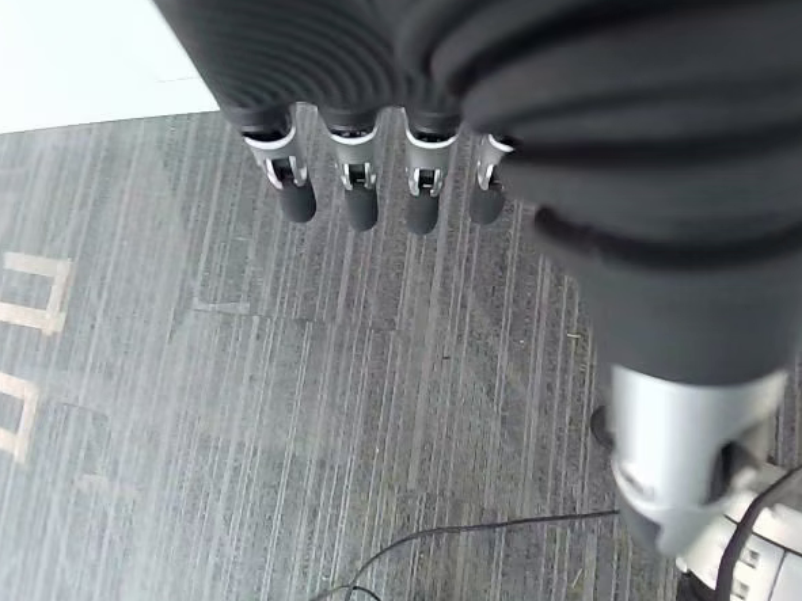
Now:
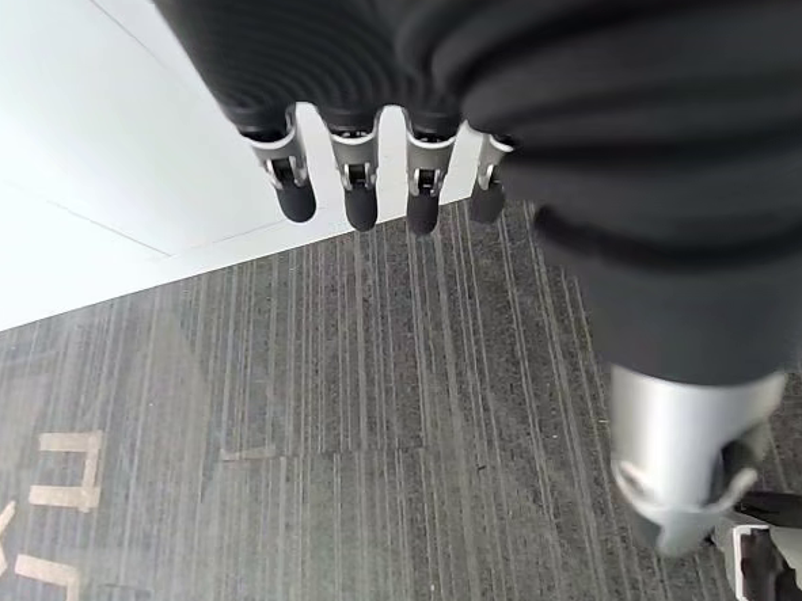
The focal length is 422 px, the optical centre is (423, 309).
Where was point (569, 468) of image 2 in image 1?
[527, 371]
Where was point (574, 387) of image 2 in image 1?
[553, 300]
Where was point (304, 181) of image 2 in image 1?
on the gripper
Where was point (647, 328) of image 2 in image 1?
on the gripper
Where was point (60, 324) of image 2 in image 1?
[32, 141]
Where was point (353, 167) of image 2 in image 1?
on the gripper
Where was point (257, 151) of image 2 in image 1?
on the gripper
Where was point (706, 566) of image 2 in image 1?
hidden
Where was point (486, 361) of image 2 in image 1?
[473, 261]
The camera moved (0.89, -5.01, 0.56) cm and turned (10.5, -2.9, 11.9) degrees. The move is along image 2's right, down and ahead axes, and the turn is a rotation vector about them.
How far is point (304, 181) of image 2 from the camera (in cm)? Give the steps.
Match in image 1: it moves with the camera, so can't triangulate
Estimated depth ≈ 13.8 cm
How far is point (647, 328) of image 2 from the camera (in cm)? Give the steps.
Match in image 1: it moves with the camera, so can't triangulate
Estimated depth ≈ 7.3 cm
